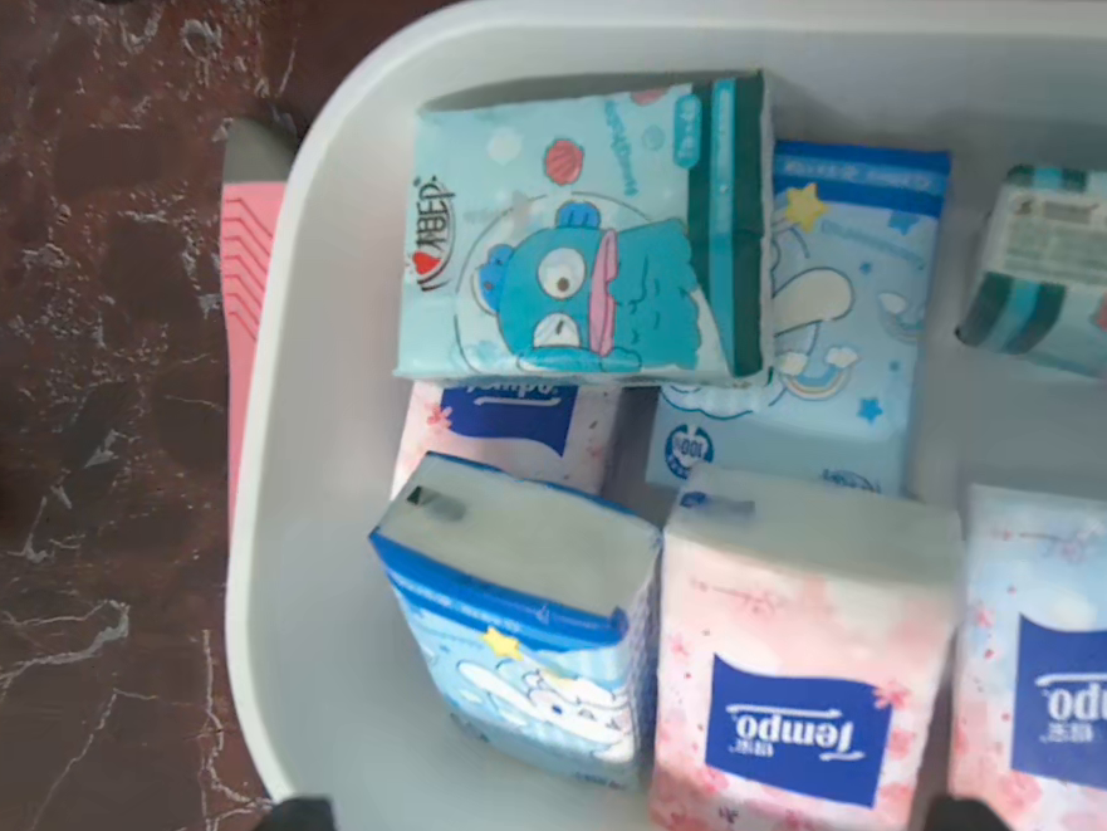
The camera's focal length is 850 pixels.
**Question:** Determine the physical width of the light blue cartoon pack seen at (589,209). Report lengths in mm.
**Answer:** Maybe 71mm.

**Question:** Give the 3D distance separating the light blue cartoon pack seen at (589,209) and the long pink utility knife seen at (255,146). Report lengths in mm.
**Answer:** Looks like 131mm.

